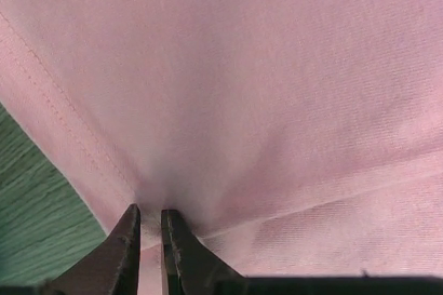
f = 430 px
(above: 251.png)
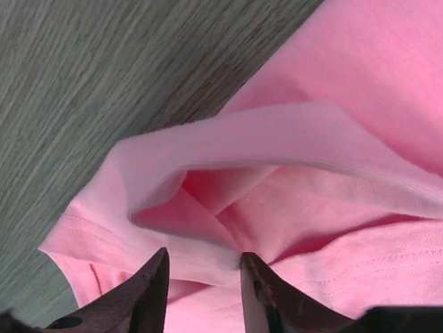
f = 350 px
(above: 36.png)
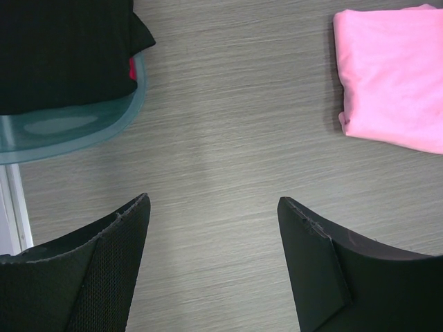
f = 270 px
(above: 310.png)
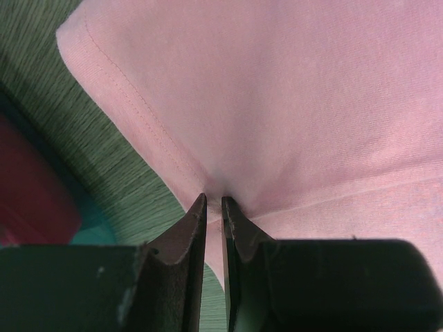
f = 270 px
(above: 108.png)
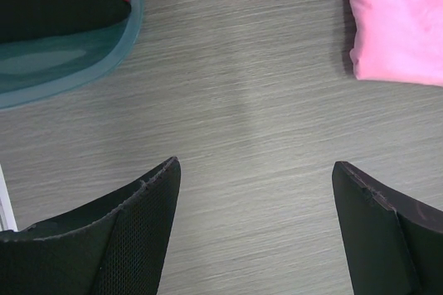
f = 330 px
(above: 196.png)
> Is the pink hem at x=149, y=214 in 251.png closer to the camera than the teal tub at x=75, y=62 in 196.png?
Yep.
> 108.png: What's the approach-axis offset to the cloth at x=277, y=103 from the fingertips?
1.5 cm.
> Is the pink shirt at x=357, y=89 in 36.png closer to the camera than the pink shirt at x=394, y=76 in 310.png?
Yep.
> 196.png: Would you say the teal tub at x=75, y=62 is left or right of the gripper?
Left.
